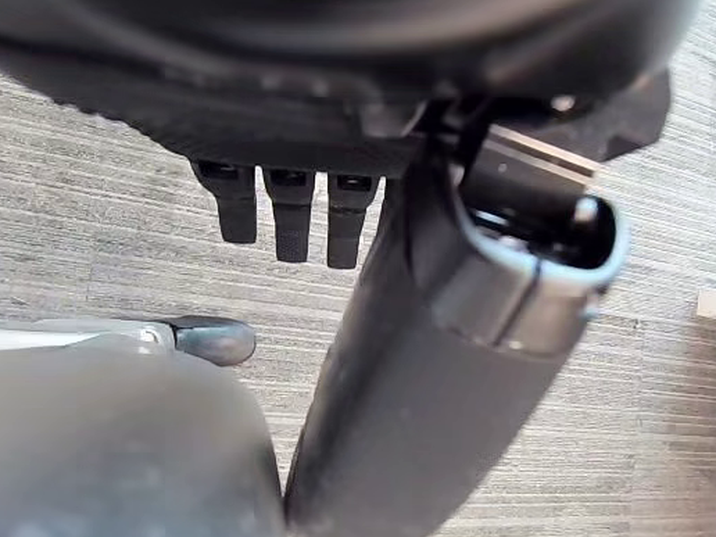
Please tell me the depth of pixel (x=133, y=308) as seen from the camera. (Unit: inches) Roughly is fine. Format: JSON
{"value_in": 24}

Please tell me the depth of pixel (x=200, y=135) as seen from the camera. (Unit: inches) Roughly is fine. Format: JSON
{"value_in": 3}

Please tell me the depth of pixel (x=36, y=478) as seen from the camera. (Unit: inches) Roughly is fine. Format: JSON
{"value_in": 4}

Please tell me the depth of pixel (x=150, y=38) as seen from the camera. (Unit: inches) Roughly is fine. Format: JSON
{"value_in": 2}

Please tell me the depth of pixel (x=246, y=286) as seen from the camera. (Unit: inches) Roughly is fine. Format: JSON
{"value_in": 25}

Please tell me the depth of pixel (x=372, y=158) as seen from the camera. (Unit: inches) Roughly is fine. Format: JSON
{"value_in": 3}

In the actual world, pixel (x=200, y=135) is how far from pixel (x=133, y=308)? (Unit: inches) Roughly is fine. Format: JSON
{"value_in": 24}

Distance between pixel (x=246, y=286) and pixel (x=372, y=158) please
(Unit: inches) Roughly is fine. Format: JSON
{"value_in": 23}

